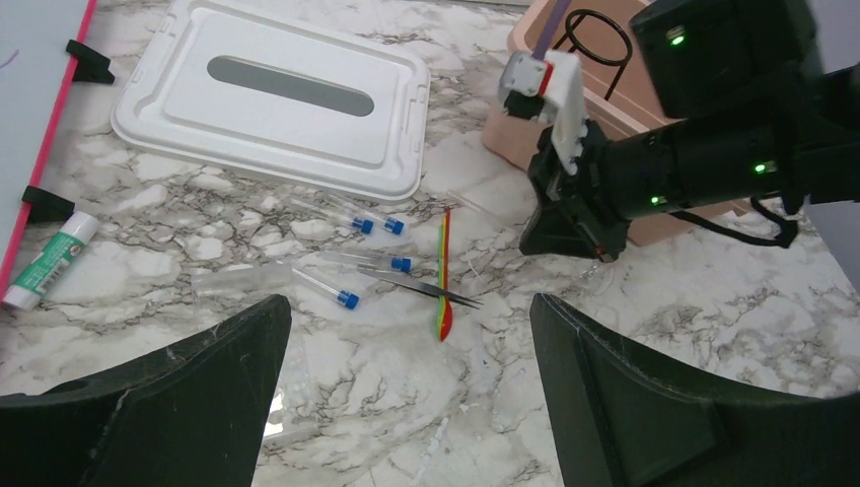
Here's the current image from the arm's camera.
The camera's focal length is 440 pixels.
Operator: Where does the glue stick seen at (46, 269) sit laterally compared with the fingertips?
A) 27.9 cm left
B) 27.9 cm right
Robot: A) 27.9 cm left
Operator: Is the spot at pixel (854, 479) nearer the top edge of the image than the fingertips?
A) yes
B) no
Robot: B) no
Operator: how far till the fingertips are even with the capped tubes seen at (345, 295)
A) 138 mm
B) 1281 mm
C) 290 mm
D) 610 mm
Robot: A) 138 mm
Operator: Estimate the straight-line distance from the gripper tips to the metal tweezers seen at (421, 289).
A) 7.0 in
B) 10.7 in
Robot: B) 10.7 in
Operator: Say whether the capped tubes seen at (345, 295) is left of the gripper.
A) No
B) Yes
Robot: B) Yes
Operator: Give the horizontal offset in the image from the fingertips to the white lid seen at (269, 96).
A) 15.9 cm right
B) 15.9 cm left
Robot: B) 15.9 cm left
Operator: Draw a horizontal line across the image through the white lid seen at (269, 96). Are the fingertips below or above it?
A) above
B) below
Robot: B) below
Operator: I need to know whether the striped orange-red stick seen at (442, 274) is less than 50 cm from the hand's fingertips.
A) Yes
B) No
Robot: A) Yes
